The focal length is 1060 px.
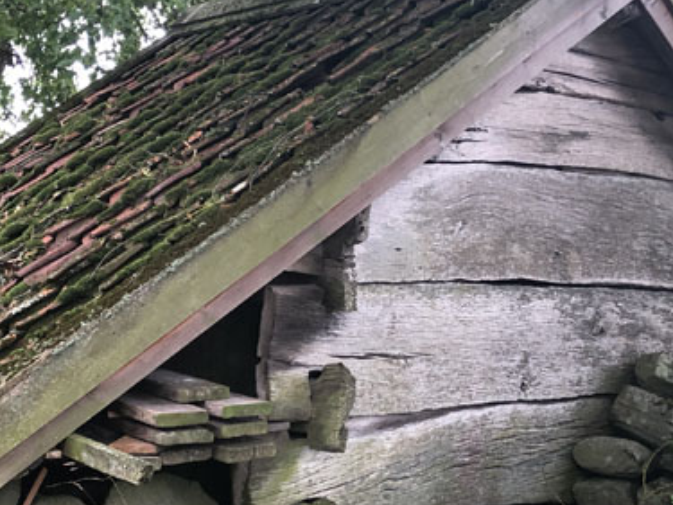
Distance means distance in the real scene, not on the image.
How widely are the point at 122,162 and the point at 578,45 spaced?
96.7 inches

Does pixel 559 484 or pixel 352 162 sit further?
pixel 559 484

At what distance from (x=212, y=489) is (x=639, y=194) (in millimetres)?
2949

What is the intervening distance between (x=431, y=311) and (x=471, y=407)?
0.55 m

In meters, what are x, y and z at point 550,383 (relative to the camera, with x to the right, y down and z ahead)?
(1.11, 0.68, 5.50)

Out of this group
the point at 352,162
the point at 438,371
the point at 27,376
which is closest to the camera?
the point at 27,376

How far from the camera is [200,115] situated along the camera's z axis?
5.54 metres

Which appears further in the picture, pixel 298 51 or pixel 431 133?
pixel 298 51

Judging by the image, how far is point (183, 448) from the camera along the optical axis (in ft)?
12.8

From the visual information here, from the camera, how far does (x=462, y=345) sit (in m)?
5.16

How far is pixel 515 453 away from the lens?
535 centimetres

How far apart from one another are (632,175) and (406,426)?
203 cm

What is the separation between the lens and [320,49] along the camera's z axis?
5689 millimetres

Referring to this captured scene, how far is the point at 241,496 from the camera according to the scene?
4.47 m

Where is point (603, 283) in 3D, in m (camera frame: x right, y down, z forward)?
(1.44, 0.17, 5.75)

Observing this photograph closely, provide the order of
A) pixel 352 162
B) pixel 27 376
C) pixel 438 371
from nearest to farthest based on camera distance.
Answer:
pixel 27 376 < pixel 352 162 < pixel 438 371

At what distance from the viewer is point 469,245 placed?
5.17 metres

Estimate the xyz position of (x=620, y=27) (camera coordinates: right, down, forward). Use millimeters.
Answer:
(1517, -1194, 5807)

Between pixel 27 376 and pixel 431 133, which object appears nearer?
pixel 27 376

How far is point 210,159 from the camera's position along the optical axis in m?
4.78

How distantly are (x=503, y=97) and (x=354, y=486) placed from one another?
1.92m

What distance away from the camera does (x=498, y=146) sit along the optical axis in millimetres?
5293

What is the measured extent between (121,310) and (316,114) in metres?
1.43
